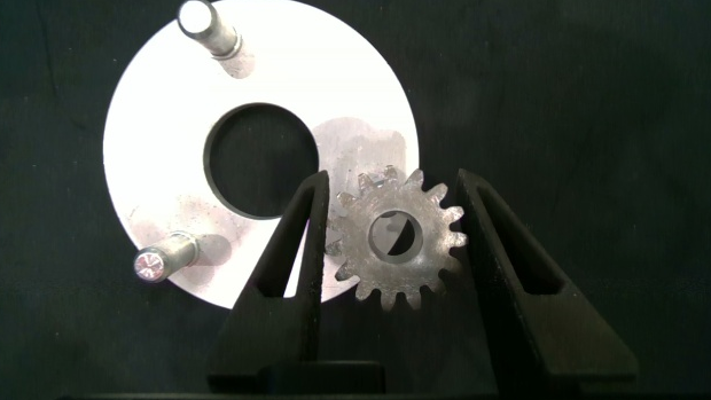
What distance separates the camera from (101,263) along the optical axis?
0.17 metres

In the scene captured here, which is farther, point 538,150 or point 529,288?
point 538,150

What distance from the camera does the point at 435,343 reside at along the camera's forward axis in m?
0.18

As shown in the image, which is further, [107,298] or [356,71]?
[107,298]

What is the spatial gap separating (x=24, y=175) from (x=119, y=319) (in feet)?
0.26

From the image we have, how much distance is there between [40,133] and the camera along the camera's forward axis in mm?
168

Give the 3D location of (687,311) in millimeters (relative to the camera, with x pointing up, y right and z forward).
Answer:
(-52, 154, 171)

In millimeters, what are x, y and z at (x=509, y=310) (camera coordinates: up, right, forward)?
(-23, 32, 77)

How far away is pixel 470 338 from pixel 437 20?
5.72 inches

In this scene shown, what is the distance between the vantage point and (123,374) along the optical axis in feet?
0.60

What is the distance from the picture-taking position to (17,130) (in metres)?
0.17

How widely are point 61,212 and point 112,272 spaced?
36mm

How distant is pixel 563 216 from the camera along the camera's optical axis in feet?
0.55

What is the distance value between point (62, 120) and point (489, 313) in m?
0.19

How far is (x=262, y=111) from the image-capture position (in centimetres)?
16.6

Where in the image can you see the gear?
[399, 236]

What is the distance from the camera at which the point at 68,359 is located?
18.1 centimetres

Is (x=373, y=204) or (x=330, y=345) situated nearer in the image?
(x=373, y=204)
